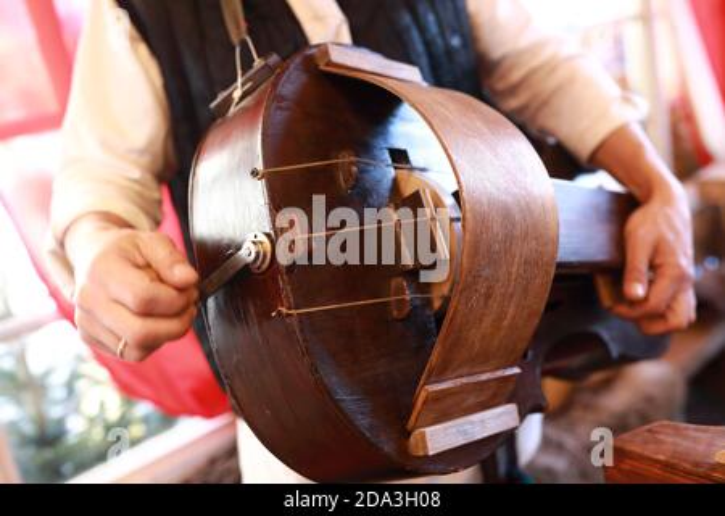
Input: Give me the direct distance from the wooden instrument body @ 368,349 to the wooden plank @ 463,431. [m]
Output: 0.089
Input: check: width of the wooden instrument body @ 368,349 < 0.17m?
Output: no
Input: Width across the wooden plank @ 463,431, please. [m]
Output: 0.019
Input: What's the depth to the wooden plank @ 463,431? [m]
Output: 0.577
